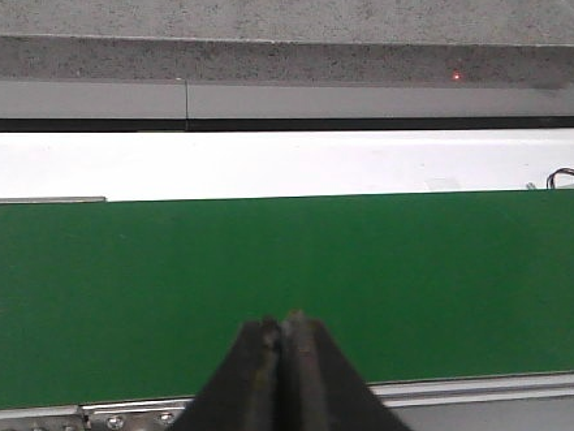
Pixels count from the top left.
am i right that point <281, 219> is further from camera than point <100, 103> No.
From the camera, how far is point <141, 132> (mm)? 593 mm.
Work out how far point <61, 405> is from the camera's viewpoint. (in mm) 307 mm.
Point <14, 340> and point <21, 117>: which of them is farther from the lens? Point <21, 117>.
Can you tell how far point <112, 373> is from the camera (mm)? 324 mm.
